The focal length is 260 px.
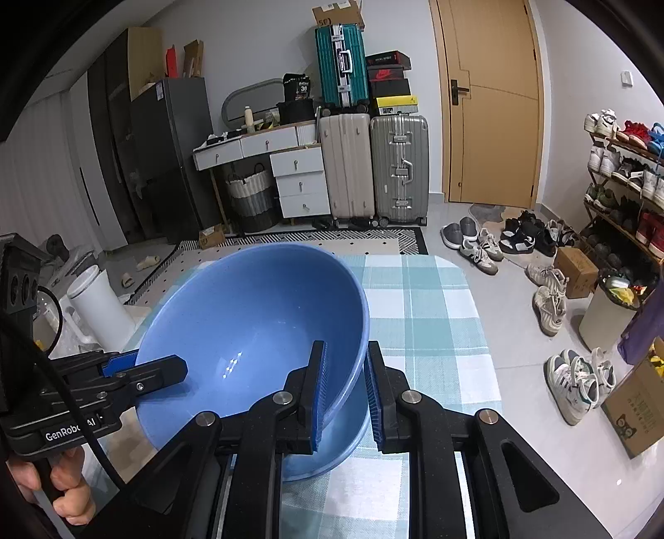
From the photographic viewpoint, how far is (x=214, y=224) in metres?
2.22

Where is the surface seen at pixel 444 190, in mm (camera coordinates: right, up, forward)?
(988, 933, 2289)

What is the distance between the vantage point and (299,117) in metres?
1.55

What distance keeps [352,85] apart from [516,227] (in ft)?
5.23

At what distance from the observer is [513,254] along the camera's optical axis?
1.46m

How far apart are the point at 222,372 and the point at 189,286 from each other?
76 millimetres

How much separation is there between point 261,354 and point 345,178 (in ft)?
5.79

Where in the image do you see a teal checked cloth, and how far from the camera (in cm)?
(427, 315), 44.9 cm

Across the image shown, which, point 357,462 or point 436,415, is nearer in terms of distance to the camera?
point 436,415

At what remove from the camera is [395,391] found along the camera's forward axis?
8.4 centimetres

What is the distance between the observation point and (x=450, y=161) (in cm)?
209.7

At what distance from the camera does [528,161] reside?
73.88 inches

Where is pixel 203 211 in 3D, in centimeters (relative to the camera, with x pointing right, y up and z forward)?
(-134.5, 69.3, 207.8)

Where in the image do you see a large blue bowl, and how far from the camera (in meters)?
[249,328], 0.205 meters

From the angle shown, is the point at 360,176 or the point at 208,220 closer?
the point at 360,176

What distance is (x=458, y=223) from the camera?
74.45 inches

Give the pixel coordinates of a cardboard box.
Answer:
(635, 406)

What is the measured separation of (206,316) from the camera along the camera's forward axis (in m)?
0.19

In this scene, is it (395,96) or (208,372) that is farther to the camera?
(395,96)

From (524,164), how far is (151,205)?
3984 mm
